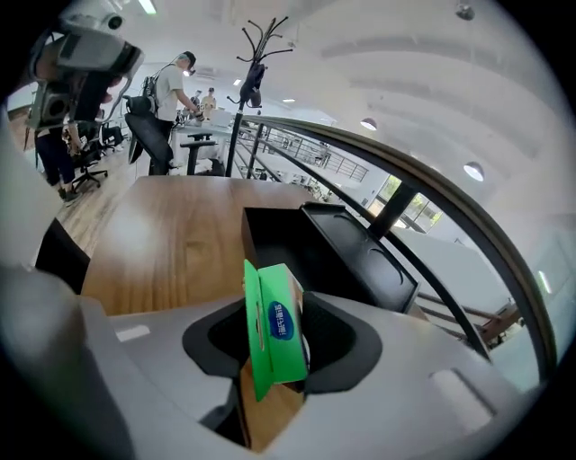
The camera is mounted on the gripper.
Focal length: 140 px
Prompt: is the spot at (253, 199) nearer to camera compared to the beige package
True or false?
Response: not visible

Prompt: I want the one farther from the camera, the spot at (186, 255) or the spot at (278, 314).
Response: spot at (186, 255)

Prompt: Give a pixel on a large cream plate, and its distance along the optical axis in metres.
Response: not in the image

